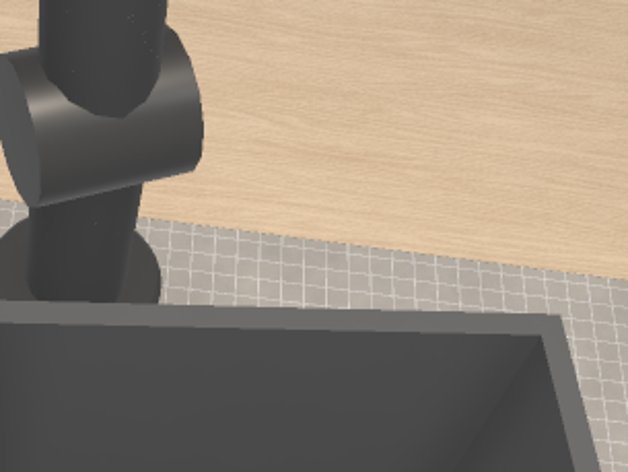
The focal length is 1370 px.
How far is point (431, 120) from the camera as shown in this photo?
2.352 meters

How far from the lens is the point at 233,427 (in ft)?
2.428

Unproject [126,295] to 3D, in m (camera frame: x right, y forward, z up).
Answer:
(-0.121, 0.879, -0.039)

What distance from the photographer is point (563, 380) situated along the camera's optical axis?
2.238 feet

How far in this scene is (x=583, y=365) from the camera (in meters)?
0.968

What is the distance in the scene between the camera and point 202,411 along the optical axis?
722 millimetres

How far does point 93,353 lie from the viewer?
26.11 inches

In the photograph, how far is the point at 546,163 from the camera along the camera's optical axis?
234.7 cm

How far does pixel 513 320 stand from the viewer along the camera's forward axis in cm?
69.8

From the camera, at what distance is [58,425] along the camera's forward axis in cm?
71.8
